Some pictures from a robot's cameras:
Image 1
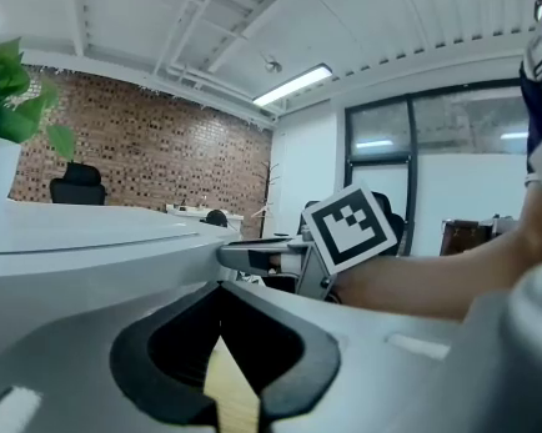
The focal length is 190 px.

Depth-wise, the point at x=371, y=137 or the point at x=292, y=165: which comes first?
The point at x=371, y=137.
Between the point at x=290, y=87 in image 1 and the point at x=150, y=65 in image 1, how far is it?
2.04 metres.
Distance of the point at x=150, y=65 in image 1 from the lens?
1.82 metres.
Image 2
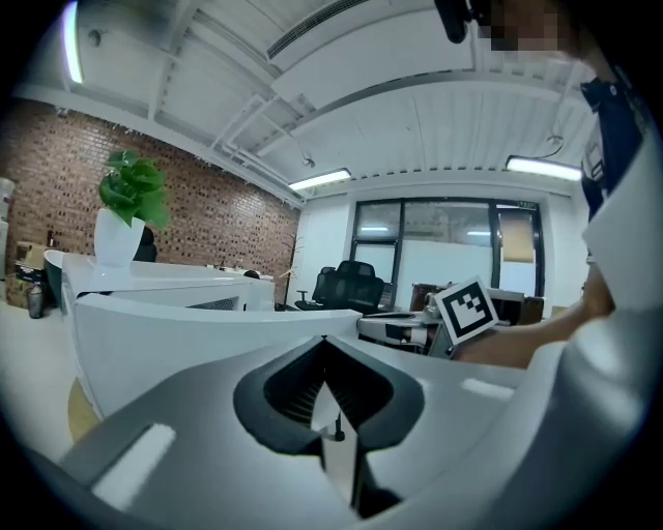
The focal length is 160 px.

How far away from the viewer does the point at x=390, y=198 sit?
2.75 metres.
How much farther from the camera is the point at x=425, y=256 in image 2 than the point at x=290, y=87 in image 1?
0.45 metres.
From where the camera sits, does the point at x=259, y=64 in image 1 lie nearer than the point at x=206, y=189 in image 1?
Yes.
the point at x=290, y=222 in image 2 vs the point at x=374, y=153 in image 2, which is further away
The point at x=290, y=222 in image 2.
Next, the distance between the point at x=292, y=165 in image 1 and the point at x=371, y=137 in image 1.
1.24 metres.
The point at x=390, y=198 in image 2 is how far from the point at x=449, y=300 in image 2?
3.08 metres.
